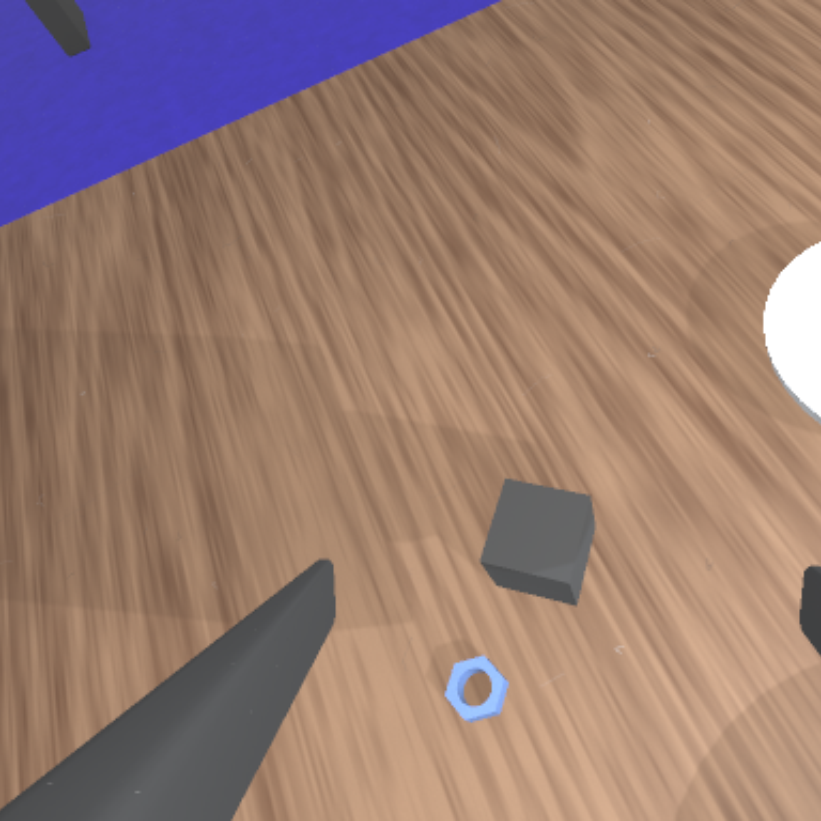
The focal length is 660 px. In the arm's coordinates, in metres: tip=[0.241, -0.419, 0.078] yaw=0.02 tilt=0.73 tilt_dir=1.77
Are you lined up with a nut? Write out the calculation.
Nut: at (458, 689)
Where the gripper would land, going straight down: (589, 653)
Error right in the picture ≈ -0.039 m
Error up in the picture ≈ -0.011 m
Picture right, in the arm's axes = (cos(yaw), sin(yaw)) = (cos(0.02), sin(0.02)) = (1.000, 0.020)
Picture up, in the arm's axes = (-sin(yaw), cos(yaw)) = (-0.020, 1.000)
Move = error right × picture right + error up × picture up = -0.039 × (1.000, 0.020) + (-0.011) × (-0.020, 1.000) = (-0.039, -0.012) m
New position = tip + move = (0.241, -0.419) + (-0.039, -0.012) = (0.202, -0.431) m
Distance to move = √((-0.039)² + (-0.012)²) = 0.041 m
Lined up (within 0.02 m)? 0.041 ≥ 0.02, so no
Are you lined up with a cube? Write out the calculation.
Cube: at (539, 541)
Where the gripper would land, going straight down: (589, 653)
Error right in the picture ≈ -0.011 m
Error up in the picture ≈ 0.026 m
Picture right, in the arm's axes = (cos(yaw), sin(yaw)) = (cos(0.02), sin(0.02)) = (1.000, 0.020)
Picture up, in the arm's axes = (-sin(yaw), cos(yaw)) = (-0.020, 1.000)
Move = error right × picture right + error up × picture up = -0.011 × (1.000, 0.020) + 0.026 × (-0.020, 1.000) = (-0.012, 0.026) m
New position = tip + move = (0.241, -0.419) + (-0.012, 0.026) = (0.229, -0.393) m
Distance to move = √((-0.012)² + 0.026²) = 0.029 m
Lined up (within 0.02 m)? 0.029 ≥ 0.02, so no
